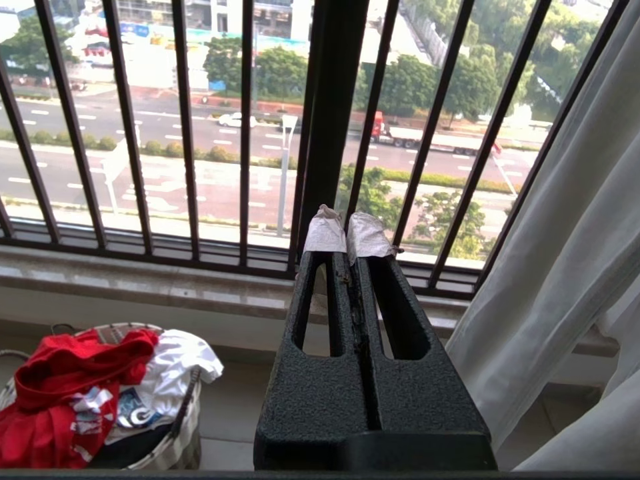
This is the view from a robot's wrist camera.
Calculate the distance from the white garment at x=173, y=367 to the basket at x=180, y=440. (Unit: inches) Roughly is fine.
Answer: 6 in
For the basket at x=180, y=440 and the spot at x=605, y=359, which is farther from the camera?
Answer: The spot at x=605, y=359
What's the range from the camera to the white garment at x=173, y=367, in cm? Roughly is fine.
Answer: 88 cm
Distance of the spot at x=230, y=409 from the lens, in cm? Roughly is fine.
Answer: 120 cm
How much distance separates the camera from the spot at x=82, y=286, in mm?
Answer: 1125 mm
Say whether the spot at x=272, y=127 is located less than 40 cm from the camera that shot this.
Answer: No
